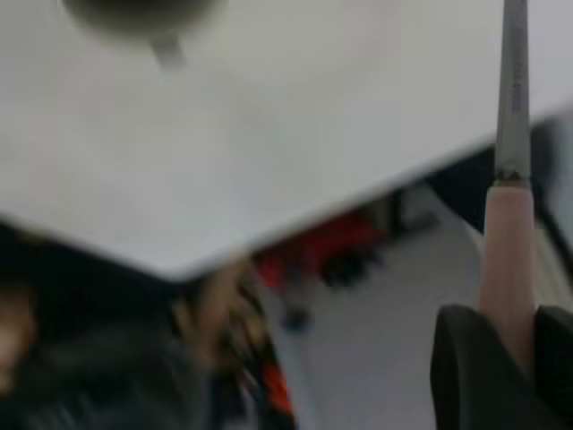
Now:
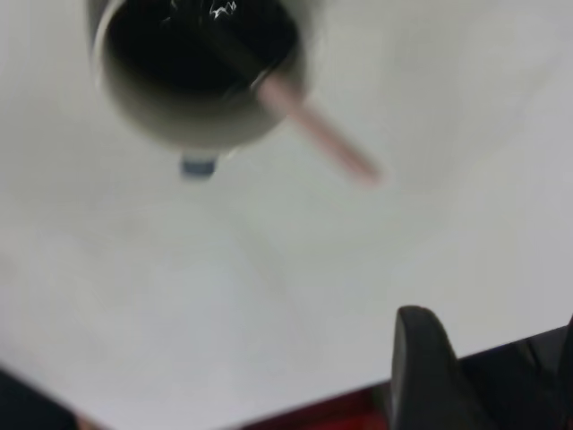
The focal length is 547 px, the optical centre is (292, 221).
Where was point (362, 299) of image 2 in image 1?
[341, 135]
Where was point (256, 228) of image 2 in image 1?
[236, 86]
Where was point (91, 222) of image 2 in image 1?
[88, 103]
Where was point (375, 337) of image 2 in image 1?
[357, 167]
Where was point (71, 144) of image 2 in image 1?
[56, 34]
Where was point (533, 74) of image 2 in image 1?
out of view
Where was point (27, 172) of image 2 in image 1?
[22, 67]
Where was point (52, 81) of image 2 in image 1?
out of view
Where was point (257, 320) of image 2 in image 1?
[251, 168]
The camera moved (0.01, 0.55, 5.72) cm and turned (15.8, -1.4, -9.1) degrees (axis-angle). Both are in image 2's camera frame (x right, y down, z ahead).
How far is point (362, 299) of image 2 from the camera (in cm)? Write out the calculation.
Same point in image 1: (341, 135)
Lens distortion: small
With the camera's turn undone = (341, 135) rotated by (-15.8, 1.4, 9.1) degrees = (355, 296)
Parallax in x = 355 - 362 = -7 px, too small to triangulate
Depth by eye ~ 52.7 cm
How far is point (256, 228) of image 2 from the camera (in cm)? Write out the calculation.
Same point in image 1: (236, 86)
Lens distortion: small
With the camera's turn undone = (236, 86) rotated by (-15.8, 1.4, 9.1) degrees = (261, 233)
Parallax in x = 261 - 256 = 5 px, too small to triangulate
Depth by eye ~ 42.2 cm
